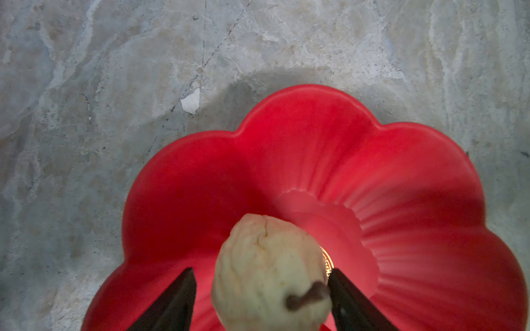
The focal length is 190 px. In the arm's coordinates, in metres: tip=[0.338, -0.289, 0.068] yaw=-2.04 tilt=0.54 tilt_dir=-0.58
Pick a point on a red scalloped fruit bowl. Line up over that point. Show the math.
Red scalloped fruit bowl: at (378, 187)
Where the gripper would land: (261, 273)
Gap right in the image ≈ 0.093 m
Gap up in the image ≈ 0.040 m
Image right, in the arm's axes = (cos(yaw), sin(yaw)) = (cos(-2.04), sin(-2.04)) = (-0.452, -0.892)
Image up, in the arm's axes = (-sin(yaw), cos(yaw)) = (0.892, -0.452)
Move = gap right × image right + gap up × image up = 0.093 × (-0.452, -0.892) + 0.040 × (0.892, -0.452) = (-0.006, -0.101) m
Target = tip + move = (0.338, -0.289) + (-0.006, -0.101) = (0.332, -0.390) m
Distance to move = √((-0.006)² + (-0.101)²) = 0.101 m
Lined up to begin with (within 0.02 m)? 0.101 ≥ 0.02, so no
